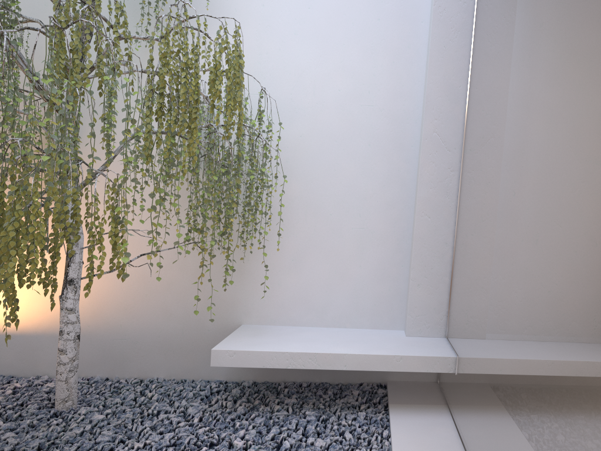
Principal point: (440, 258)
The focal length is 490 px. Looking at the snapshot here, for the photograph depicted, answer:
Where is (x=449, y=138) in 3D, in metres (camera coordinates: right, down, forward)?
(0.05, -0.84, 3.44)

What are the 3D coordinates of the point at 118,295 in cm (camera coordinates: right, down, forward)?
(-222, 25, 341)

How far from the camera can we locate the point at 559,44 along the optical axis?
1668mm

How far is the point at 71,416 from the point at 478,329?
7.64 ft

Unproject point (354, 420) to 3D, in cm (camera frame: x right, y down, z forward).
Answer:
(-51, 99, 304)

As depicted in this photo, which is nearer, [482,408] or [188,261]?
[482,408]

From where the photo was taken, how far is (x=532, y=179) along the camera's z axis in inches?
72.5

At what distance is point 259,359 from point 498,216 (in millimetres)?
1651

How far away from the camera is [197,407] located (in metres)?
3.02

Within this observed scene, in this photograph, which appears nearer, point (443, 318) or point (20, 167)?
point (20, 167)

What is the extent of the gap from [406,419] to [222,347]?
118 cm

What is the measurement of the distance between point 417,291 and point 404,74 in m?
1.56

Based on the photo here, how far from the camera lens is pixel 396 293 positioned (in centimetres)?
367

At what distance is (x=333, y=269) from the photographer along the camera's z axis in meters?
3.59

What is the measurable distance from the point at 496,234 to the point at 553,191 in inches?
28.5

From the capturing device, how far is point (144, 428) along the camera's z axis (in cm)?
272

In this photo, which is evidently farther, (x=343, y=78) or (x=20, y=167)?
(x=343, y=78)

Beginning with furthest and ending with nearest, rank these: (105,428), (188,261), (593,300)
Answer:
(188,261)
(105,428)
(593,300)

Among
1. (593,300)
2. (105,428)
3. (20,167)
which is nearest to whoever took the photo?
(593,300)

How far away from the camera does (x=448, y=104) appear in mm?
3417

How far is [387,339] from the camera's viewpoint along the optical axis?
11.1 ft

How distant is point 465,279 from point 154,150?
233 cm

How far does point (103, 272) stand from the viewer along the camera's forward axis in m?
2.12
